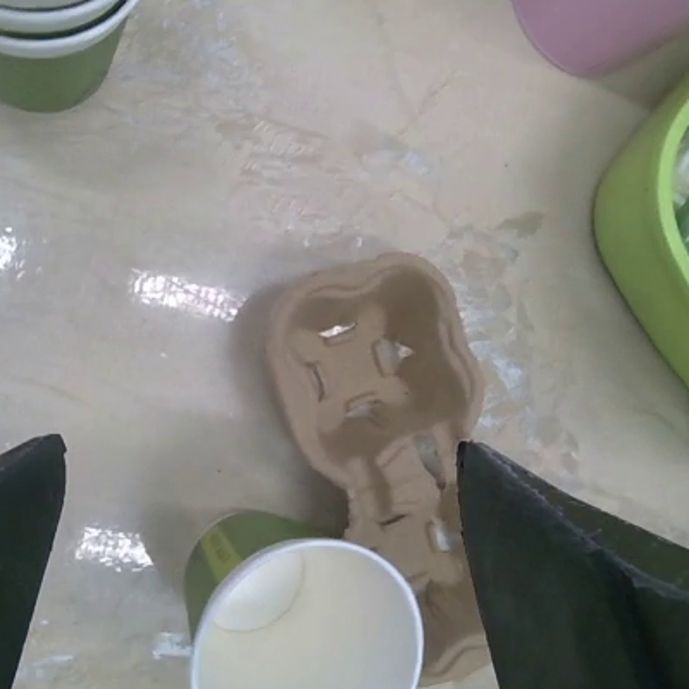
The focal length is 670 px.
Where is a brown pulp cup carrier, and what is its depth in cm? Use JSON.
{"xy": [374, 369], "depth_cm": 36.5}
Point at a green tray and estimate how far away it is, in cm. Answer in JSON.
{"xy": [641, 248], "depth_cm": 36.0}
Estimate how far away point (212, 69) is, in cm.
34.4
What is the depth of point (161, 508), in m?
0.333
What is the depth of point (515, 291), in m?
0.396
